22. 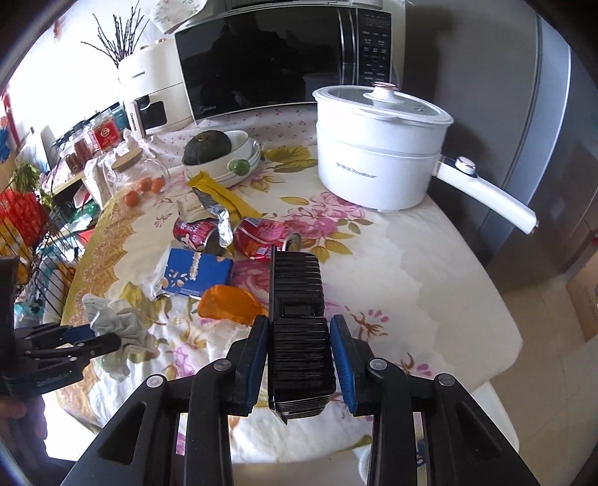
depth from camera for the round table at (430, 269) ~291 mm
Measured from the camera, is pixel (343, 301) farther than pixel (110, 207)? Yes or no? no
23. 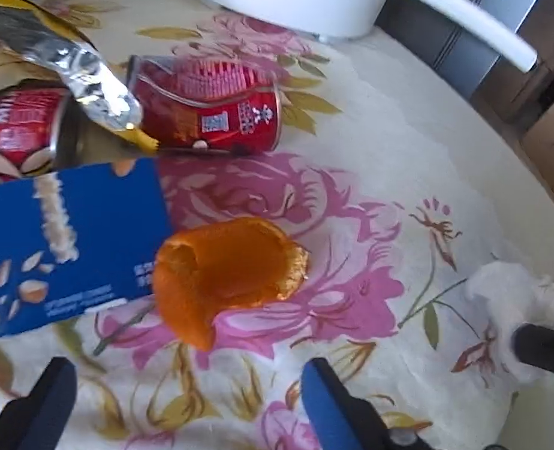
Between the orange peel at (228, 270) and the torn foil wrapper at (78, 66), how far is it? ~121 mm
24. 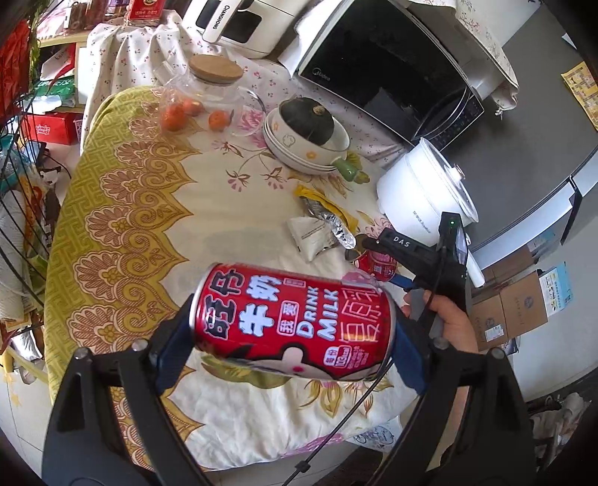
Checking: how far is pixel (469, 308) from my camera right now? ~197 mm
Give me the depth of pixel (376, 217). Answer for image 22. ~361 mm
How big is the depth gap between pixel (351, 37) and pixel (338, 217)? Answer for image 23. ~122 mm
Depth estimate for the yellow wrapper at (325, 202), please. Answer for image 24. ~356 mm
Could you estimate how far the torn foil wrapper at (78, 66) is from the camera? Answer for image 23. ~147 mm
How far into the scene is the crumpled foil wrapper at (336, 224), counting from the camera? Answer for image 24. ~336 mm
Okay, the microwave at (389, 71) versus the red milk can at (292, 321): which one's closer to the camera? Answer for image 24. the red milk can
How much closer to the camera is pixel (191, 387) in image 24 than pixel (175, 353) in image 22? 66 mm
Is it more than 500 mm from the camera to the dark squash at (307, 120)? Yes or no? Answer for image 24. no
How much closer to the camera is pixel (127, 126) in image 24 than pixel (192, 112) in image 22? 127 mm
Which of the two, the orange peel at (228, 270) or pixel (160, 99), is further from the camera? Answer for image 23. pixel (160, 99)
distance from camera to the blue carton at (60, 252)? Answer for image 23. ~120 mm
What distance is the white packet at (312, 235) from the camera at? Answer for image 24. ~326 mm
